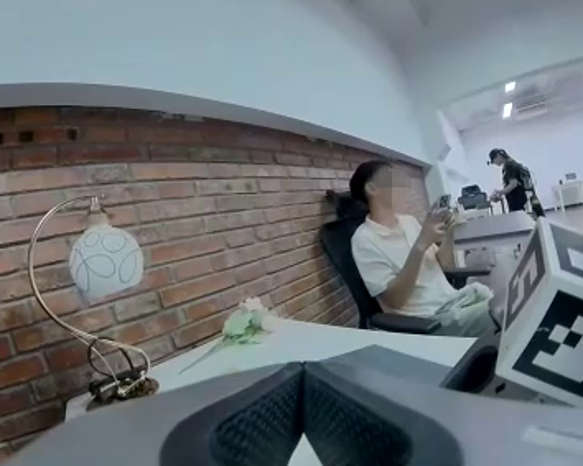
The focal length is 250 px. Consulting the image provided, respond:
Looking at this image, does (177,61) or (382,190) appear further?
(382,190)

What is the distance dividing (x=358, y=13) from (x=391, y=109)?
1.107 meters

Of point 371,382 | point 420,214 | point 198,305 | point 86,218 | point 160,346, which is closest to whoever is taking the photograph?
point 371,382

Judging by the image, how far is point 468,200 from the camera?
12.085 feet

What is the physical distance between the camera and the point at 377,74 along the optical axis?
1.838 m

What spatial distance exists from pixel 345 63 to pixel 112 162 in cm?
146.1

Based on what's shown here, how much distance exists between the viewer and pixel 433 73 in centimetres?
241.2

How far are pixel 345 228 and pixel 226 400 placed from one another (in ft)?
3.620

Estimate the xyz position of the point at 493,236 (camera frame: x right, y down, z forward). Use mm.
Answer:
(1174, 11, 1205)

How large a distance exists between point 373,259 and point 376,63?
1.874 meters

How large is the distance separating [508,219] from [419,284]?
1212mm

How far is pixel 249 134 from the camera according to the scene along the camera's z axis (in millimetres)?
931

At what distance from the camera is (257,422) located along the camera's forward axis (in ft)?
0.243

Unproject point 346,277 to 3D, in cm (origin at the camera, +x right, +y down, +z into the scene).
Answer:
(24.1, 19.5, 106.2)

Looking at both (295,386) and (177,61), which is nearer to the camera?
(295,386)

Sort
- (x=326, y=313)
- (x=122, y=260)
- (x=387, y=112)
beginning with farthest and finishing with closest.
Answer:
1. (x=387, y=112)
2. (x=326, y=313)
3. (x=122, y=260)

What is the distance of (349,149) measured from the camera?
148.2 centimetres

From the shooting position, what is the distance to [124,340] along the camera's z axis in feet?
1.724

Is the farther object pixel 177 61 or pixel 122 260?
pixel 177 61

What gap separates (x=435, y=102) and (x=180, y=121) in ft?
9.590

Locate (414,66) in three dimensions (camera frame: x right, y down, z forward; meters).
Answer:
(1.476, -2.056, 2.537)

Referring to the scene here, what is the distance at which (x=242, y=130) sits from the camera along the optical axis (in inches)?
35.83

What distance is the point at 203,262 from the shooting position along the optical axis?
0.718 metres
